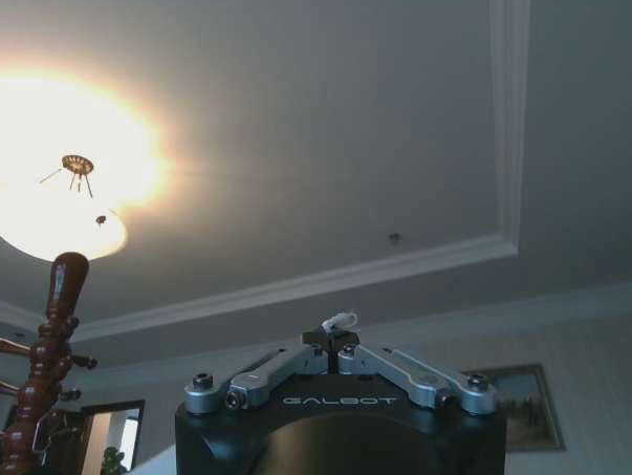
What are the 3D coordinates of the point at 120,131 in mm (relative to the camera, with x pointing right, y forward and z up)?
(-886, 1830, 479)

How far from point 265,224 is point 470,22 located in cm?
152.6

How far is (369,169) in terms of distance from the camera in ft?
6.978

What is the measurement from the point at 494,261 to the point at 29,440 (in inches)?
106.47

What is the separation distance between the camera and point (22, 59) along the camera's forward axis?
150.2cm

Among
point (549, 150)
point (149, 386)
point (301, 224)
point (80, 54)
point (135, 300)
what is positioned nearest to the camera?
point (80, 54)

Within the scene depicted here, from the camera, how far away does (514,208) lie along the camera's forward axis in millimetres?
2336

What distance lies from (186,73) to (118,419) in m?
4.409

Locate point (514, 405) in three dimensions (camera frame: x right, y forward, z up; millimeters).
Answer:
(1520, 3141, -1289)

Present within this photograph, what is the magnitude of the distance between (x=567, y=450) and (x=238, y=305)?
2.639 meters

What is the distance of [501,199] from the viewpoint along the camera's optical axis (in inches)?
93.91

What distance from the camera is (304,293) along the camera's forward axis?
10.387ft

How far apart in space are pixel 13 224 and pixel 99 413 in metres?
3.857

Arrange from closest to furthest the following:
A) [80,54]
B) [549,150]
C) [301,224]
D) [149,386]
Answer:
[80,54], [549,150], [301,224], [149,386]

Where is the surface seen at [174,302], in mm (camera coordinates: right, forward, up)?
(-1216, 3484, -560)

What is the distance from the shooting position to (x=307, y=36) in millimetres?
1492

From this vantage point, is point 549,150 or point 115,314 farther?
point 115,314

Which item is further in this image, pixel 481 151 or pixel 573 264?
pixel 573 264

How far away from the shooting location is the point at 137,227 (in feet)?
8.146

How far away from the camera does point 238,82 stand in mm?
1645

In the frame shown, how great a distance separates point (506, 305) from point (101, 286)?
3.344 metres

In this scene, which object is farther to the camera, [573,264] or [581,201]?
[573,264]

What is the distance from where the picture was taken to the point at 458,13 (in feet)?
4.740
